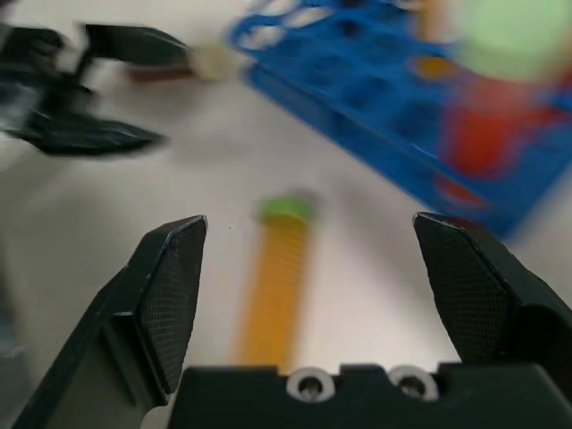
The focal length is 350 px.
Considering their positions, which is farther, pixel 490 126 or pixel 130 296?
pixel 490 126

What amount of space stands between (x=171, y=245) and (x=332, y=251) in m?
0.14

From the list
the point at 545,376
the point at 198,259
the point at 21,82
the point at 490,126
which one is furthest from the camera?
the point at 21,82

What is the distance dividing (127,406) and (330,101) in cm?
18.7

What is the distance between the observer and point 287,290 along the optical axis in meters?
0.20

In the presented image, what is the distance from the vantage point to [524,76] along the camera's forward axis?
11.5 cm

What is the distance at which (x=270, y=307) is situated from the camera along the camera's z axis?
0.647ft

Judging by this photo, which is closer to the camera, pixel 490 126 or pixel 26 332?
pixel 490 126

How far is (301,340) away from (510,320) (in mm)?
143

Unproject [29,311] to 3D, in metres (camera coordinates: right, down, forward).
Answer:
(-0.184, 0.071, 0.254)

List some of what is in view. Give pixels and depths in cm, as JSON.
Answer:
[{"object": "cream-capped tube", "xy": [207, 60], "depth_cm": 29.9}]

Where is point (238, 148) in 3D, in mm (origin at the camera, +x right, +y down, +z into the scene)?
(-33, -49, 269)

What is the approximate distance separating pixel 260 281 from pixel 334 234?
53 millimetres

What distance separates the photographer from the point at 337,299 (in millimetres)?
197

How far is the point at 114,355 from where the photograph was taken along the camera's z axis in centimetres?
6.1

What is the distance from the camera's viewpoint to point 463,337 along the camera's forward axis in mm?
78

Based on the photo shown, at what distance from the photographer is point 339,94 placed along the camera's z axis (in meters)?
0.21

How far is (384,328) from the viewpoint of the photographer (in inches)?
7.25
